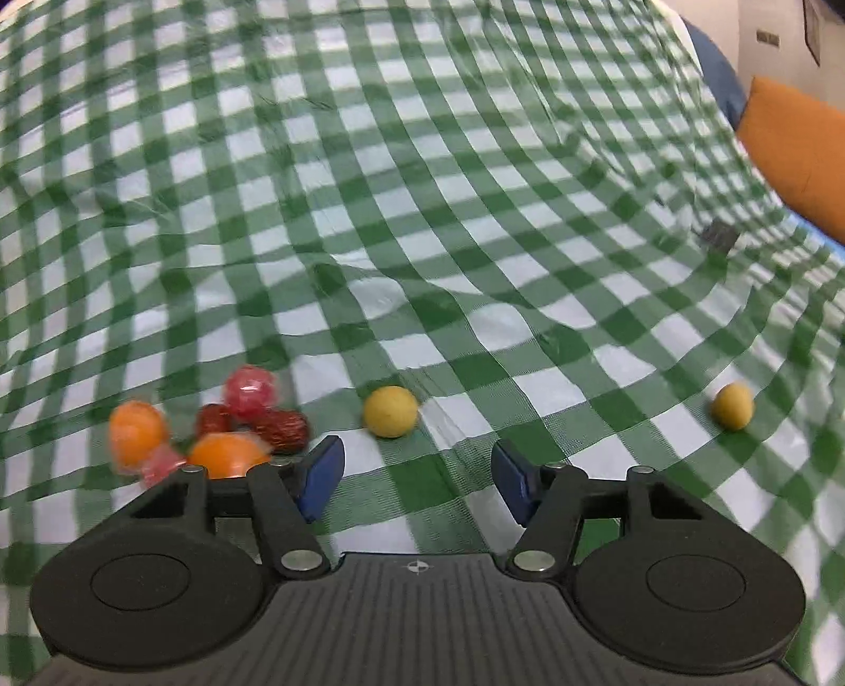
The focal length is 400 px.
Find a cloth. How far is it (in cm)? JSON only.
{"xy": [465, 203], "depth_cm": 35.3}
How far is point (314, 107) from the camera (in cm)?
34.5
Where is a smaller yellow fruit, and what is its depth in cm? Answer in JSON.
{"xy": [391, 408], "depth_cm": 18.8}
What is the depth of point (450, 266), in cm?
30.9
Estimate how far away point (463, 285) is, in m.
0.291
